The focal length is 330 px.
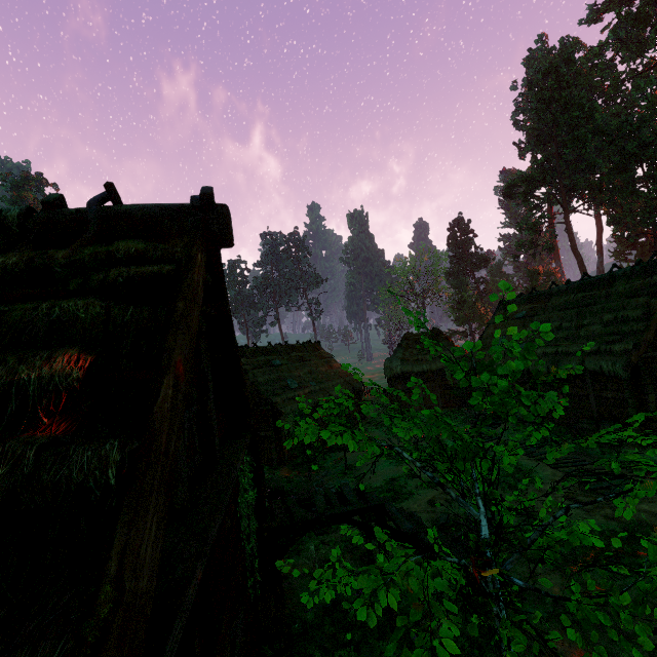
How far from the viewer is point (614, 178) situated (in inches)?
1433

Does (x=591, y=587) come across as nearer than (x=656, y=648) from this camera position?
Yes

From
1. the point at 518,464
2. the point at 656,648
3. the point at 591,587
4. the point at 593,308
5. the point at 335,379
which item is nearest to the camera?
the point at 591,587

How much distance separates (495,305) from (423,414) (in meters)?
73.3

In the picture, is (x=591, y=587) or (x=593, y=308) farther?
(x=593, y=308)

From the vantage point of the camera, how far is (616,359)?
14039 mm

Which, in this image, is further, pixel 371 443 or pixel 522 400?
pixel 371 443

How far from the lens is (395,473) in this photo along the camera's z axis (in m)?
15.2

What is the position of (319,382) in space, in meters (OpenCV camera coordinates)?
(-0.70, 4.35, 26.52)

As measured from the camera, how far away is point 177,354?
269cm

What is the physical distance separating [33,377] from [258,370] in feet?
68.9

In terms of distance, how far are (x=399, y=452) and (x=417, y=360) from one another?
24.2 metres

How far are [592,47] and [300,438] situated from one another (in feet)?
222

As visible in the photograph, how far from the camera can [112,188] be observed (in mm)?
4832

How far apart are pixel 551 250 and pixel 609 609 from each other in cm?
4484

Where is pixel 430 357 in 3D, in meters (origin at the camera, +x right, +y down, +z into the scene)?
(1.24, 0.35, 3.98)

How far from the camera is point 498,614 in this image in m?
3.54

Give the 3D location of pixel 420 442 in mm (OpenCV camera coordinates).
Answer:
(5559, 6925, 19875)

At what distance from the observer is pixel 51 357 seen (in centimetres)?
236

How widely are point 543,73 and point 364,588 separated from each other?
59584mm

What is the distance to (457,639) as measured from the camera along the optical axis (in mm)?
5613

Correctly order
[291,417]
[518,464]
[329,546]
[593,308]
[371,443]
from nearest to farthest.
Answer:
[371,443], [329,546], [518,464], [593,308], [291,417]

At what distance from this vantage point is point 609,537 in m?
7.91
